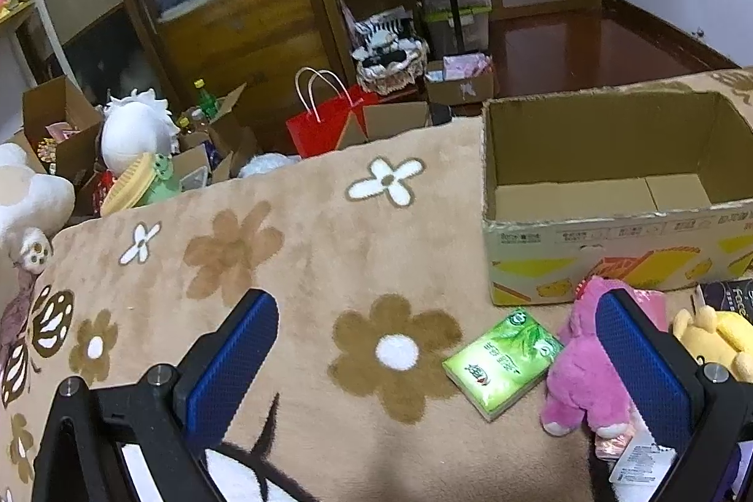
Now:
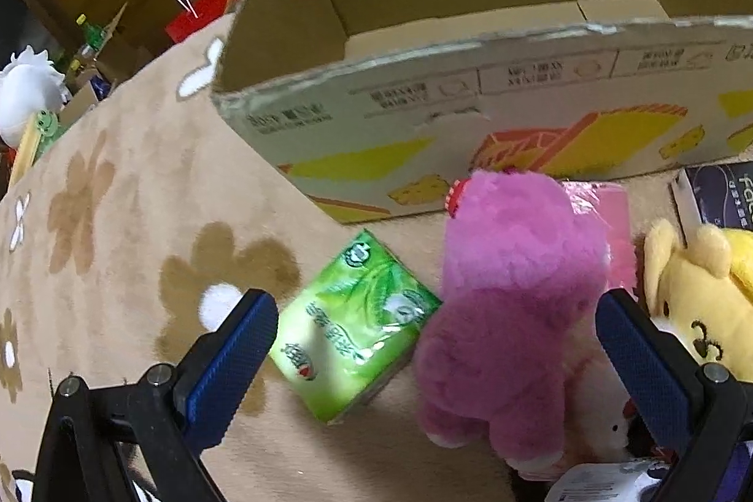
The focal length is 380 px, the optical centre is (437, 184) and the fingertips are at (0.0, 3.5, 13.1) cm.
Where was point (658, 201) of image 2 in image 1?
[683, 304]
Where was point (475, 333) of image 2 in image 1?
[586, 361]
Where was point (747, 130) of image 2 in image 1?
[739, 261]
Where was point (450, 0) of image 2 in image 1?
[567, 173]
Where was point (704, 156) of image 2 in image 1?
[713, 277]
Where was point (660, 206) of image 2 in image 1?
[685, 307]
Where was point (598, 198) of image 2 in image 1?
[649, 299]
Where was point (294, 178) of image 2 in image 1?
[495, 270]
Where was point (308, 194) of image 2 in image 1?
[494, 281]
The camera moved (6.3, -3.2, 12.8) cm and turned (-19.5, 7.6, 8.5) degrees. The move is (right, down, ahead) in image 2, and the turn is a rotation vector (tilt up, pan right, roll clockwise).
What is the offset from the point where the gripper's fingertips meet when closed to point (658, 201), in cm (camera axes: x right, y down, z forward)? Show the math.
In image 1: (683, 304)
Lens distortion: too large to triangulate
Estimated depth ≈ 17.3 cm
Right of the camera ≈ 11.4 cm
Down from the camera ≈ 0.9 cm
From the fingertips = (right, down, depth) − fingertips = (11.4, 0.9, 17.3) − (0.0, 3.5, 13.1) = (11.4, -2.6, 4.2) cm
Would the fingertips close on that exact spot? no
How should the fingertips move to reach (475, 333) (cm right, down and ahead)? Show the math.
In image 1: (586, 361)
Lens distortion: too large to triangulate
Estimated depth ≈ 11.7 cm
Right of the camera ≈ 1.2 cm
Down from the camera ≈ 4.9 cm
From the fingertips = (right, down, depth) − fingertips = (1.2, 4.9, 11.7) − (0.0, 3.5, 13.1) = (1.2, 1.4, -1.4) cm
Would the fingertips close on that exact spot? yes
